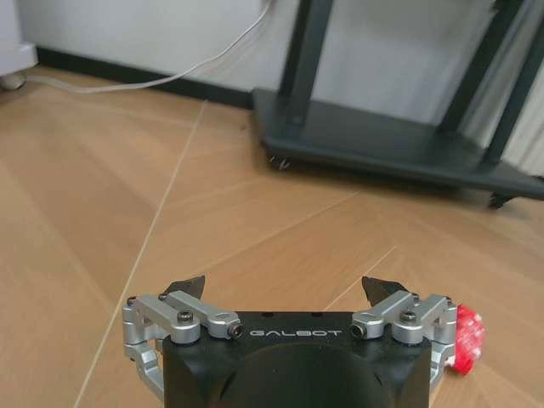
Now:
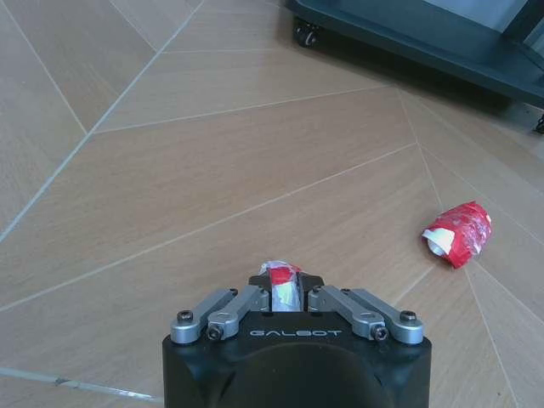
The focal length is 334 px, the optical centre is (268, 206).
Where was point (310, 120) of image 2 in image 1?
[301, 246]
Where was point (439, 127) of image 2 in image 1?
[410, 224]
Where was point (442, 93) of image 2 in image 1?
[403, 189]
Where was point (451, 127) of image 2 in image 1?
[420, 221]
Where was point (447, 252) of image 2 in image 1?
[452, 362]
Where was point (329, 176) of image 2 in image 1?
[331, 302]
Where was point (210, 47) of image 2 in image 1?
[201, 191]
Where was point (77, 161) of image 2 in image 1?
[111, 345]
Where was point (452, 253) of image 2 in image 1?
[457, 363]
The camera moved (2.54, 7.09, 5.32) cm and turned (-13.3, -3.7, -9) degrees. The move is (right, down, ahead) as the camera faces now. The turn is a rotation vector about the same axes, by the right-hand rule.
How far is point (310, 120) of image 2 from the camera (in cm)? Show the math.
Match in image 1: (301, 246)
Lens distortion: small
Corrected for the turn = (301, 246) rotated by (13.3, 3.7, 9) degrees = (322, 175)
Parallax in y = 175 - 120 = 55 px
Pixels from centre = 175 - 206 = -31 px
Depth = (focal length * move down - pixels from centre * move ahead) / parallax = (334 * 7.09 - (-31) * 5.32) / 55 = (2368.06 - (-164.92)) / 55 = 2532.98 / 55 = 46.1 cm
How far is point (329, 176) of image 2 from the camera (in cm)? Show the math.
Match in image 1: (331, 302)
Lens distortion: small
Corrected for the turn = (331, 302) rotated by (13.3, 3.7, 9) degrees = (341, 233)
Parallax in y = 233 - 176 = 57 px
Pixels from centre = 233 - 206 = 27 px
Depth = (focal length * move down - pixels from centre * move ahead) / parallax = (334 * 7.09 - 27 * 5.32) / 57 = (2368.06 - 143.64) / 57 = 2224.42 / 57 = 39.0 cm
